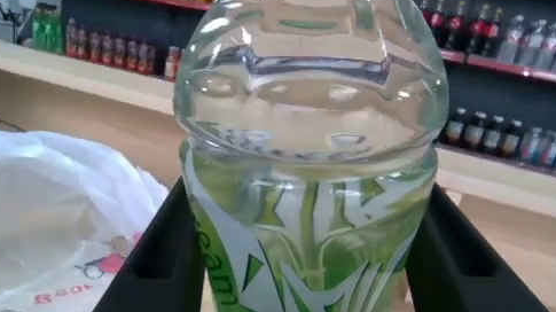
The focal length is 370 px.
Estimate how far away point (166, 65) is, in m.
1.939
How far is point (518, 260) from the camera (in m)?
0.494
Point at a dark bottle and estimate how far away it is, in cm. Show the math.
Pixel: (455, 21)
Endpoints: (450, 48), (456, 7)
Apparent span = √((456 − 450)² + (48 − 7)²) = 41 px
Actual span ≈ 18.7 cm
Distance = focal length × actual span ÷ apparent span = 370 × 18.7 ÷ 41 = 168.8 cm
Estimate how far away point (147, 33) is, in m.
2.115
